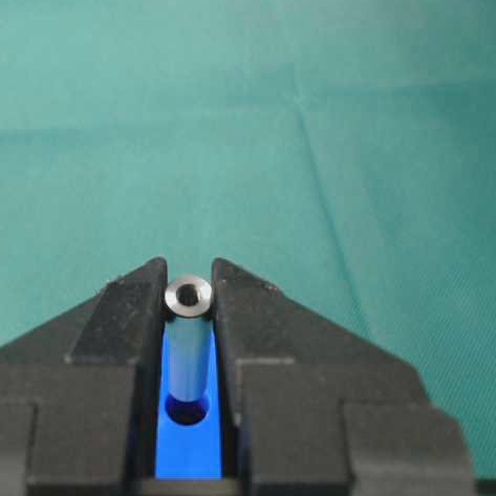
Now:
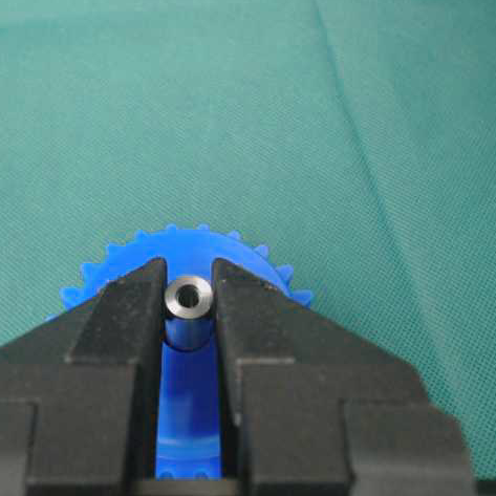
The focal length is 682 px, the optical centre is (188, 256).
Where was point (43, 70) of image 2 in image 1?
[66, 172]
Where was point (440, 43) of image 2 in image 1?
[407, 151]
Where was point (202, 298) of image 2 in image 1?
moved
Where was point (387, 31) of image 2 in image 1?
[361, 140]
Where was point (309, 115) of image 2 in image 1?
[294, 214]
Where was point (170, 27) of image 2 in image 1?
[175, 135]
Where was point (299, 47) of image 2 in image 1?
[286, 154]
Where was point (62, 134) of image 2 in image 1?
[82, 229]
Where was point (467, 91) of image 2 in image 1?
[429, 194]
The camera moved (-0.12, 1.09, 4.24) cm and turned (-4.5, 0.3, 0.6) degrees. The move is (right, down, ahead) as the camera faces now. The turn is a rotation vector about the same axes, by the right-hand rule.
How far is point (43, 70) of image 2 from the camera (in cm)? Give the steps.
Same point in image 1: (66, 172)
Lens distortion: small
Without the rotation = (66, 172) rotated by (4.5, -0.3, -0.6) degrees = (60, 118)
Disparity in y = 118 − 70 = 48 px
Pixels from centre = 118 − 256 = -138 px
Depth = (focal length × move down − pixels from centre × move ahead) ÷ disparity = (682 × 1.09 − (-138) × 4.24) ÷ 48 = (743.38 − (-585.12)) ÷ 48 = 1328.5 ÷ 48 = 27.7 cm
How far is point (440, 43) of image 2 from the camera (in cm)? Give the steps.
Same point in image 1: (407, 151)
Lens distortion: small
Without the rotation = (407, 151) rotated by (4.5, -0.3, -0.6) degrees = (405, 93)
Disparity in y = 93 − 43 = 50 px
Pixels from centre = 93 − 256 = -163 px
Depth = (focal length × move down − pixels from centre × move ahead) ÷ disparity = (682 × 1.09 − (-163) × 4.24) ÷ 50 = (743.38 − (-691.12)) ÷ 50 = 1434.5 ÷ 50 = 28.7 cm
